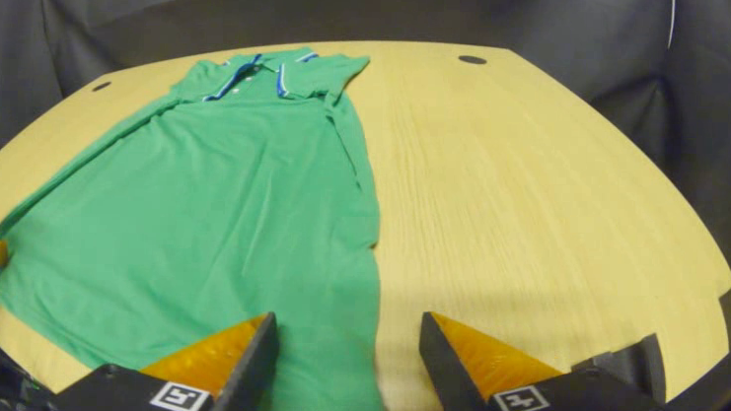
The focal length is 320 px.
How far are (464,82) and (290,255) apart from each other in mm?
364

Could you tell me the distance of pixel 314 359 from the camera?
0.482ft

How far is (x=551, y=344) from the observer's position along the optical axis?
145 mm

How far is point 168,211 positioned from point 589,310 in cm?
32.0

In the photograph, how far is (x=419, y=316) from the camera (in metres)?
0.167

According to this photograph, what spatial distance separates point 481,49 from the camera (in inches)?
21.50

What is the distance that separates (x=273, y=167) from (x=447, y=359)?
0.713ft

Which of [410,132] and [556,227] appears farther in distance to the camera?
[410,132]

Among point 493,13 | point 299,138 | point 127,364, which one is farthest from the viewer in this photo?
point 493,13

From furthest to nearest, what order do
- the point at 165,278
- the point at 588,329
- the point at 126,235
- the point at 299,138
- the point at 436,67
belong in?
the point at 436,67 > the point at 299,138 > the point at 126,235 > the point at 165,278 > the point at 588,329

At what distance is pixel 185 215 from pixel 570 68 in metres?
0.794

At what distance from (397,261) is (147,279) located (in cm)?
17.1

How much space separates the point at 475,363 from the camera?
0.336ft

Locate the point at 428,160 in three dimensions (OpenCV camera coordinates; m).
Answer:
(0.055, -0.044, 0.269)

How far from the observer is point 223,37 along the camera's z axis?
595mm

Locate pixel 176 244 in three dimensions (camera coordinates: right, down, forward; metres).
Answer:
(-0.137, 0.035, 0.201)

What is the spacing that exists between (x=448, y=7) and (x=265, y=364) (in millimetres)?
718

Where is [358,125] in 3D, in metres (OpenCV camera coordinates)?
(-0.006, -0.090, 0.308)

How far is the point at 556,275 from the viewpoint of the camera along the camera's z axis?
0.178m

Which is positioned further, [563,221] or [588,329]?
[563,221]

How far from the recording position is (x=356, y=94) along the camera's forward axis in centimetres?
37.1

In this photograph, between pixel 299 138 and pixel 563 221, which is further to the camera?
pixel 299 138

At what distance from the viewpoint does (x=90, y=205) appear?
224 mm
